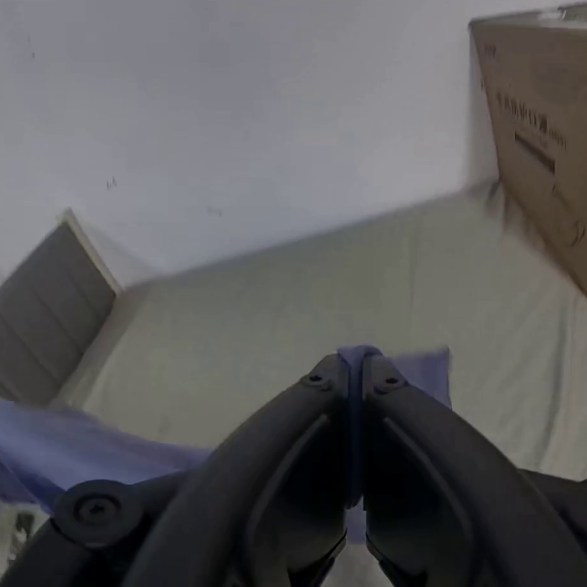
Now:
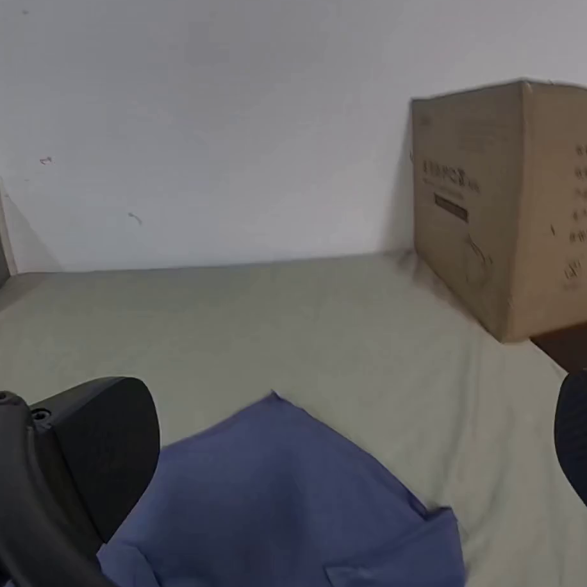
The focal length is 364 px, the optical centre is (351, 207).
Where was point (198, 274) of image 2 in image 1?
[291, 252]
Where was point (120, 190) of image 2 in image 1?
[192, 189]
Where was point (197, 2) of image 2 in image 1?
out of view
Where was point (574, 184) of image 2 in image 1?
out of view
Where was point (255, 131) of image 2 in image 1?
[309, 98]
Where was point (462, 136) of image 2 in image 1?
[538, 79]
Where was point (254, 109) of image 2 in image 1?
[301, 76]
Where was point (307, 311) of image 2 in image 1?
[403, 285]
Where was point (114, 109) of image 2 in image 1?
[158, 117]
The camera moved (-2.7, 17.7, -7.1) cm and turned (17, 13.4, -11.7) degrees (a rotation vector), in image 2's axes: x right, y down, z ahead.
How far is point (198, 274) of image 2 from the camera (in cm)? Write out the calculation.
Match in image 1: (291, 252)
Lens distortion: too large to triangulate
Depth ≈ 101.9 cm
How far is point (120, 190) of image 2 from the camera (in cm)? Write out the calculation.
Match in image 1: (192, 189)
Lens distortion: too large to triangulate
Depth ≈ 102.7 cm
